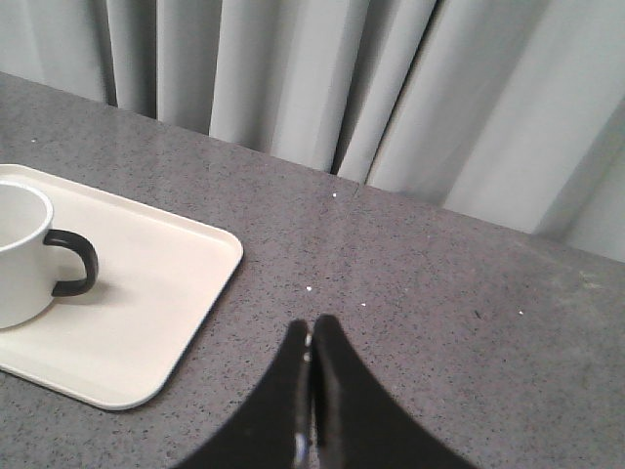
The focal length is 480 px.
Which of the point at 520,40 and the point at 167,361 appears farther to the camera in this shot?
the point at 520,40

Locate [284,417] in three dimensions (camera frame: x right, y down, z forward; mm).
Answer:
(-4, 29, 72)

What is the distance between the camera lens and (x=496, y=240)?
62.5 centimetres

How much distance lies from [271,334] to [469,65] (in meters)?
0.387

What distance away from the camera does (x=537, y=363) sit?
471mm

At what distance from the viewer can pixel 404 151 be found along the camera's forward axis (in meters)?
0.636

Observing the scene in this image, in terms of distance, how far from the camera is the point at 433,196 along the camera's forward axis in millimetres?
703

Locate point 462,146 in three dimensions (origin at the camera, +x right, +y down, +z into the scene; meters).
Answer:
(0.207, -0.105, 0.654)

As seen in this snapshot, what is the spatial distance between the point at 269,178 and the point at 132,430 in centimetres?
36.8

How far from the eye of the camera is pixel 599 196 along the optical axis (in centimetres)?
64.1

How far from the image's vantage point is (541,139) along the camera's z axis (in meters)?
0.599

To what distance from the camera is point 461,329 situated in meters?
0.488

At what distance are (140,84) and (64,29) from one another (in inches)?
4.54

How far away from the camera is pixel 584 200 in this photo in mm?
640

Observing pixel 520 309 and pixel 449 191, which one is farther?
pixel 449 191

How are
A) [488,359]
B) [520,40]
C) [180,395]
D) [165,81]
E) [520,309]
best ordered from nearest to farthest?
[180,395]
[488,359]
[520,309]
[520,40]
[165,81]

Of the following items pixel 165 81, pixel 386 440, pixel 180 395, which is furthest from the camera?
pixel 165 81

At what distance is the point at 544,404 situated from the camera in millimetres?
435

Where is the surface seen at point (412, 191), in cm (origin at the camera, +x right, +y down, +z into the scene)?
(14.7, -4.6, 68.4)

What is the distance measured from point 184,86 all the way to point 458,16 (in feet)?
1.258

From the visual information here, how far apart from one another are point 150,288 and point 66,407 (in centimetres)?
12.6

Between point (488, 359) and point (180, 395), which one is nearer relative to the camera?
point (180, 395)

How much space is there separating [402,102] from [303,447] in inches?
22.84
